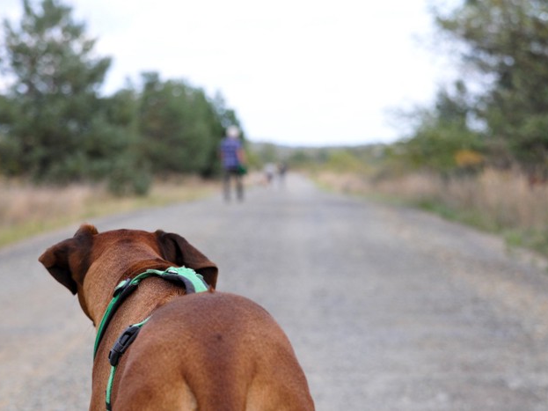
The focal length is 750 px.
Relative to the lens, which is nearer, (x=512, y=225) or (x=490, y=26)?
(x=512, y=225)

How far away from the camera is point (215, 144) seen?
179 feet

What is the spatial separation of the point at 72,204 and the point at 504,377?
1604 centimetres

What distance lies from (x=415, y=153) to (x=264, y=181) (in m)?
29.7

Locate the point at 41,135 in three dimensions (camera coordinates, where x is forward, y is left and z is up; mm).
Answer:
(24310, 7487, 2269)

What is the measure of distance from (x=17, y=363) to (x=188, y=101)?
43.0 m

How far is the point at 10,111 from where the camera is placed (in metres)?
23.0

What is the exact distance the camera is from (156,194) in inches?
1229

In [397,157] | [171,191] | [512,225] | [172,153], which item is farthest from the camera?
[172,153]

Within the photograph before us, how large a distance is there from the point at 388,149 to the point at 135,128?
46.5 feet

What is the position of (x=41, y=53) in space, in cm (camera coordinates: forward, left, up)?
(2440, 752, 493)

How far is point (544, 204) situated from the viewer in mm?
14257

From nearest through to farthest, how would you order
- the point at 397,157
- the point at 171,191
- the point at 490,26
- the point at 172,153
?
the point at 490,26
the point at 397,157
the point at 171,191
the point at 172,153

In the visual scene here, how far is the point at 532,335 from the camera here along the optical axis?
6.55 metres

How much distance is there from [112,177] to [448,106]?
38.1 ft

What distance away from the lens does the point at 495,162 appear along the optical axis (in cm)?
2061

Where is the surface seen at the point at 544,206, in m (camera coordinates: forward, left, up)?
(14.21, -5.11, -0.02)

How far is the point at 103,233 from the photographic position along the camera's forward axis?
268cm

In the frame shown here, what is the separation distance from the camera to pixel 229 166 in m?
21.9

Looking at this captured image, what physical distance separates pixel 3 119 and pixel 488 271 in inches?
705

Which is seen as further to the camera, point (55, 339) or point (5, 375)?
point (55, 339)

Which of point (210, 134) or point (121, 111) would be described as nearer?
point (121, 111)

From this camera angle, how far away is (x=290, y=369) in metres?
1.96
